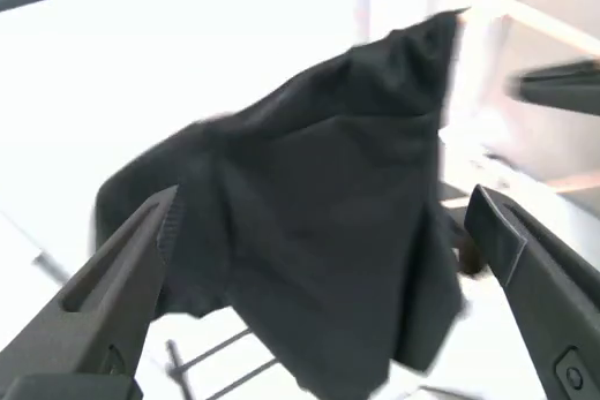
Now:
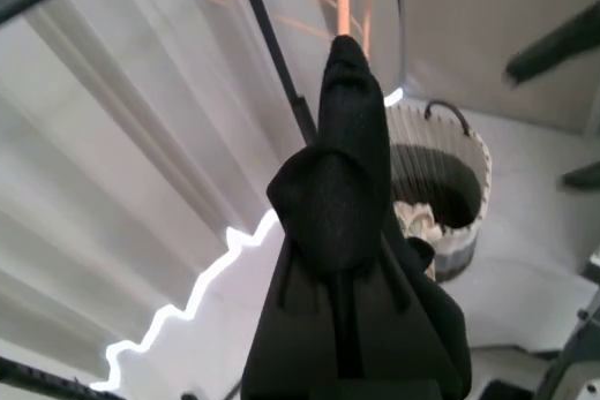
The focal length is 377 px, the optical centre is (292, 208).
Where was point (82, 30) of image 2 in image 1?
out of view
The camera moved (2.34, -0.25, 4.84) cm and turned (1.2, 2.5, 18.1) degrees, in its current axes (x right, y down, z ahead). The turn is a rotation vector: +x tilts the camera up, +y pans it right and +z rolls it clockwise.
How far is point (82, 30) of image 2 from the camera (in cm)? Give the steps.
Match in image 1: out of view, so can't triangulate
Estimated depth ≈ 81.6 cm
